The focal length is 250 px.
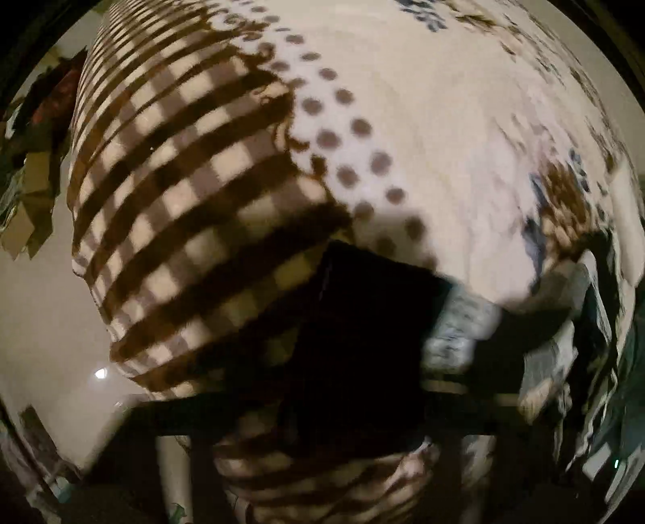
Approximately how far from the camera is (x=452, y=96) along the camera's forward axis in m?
0.111

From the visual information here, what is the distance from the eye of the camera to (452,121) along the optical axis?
112 mm

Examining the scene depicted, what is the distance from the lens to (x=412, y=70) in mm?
106

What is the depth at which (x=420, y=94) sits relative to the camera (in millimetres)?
108

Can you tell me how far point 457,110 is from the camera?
112 mm

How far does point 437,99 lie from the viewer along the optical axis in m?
0.110

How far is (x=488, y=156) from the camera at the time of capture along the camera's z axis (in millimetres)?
116

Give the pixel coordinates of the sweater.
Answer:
(371, 323)

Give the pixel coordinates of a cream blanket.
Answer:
[423,133]

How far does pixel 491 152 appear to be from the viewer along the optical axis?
4.57 inches
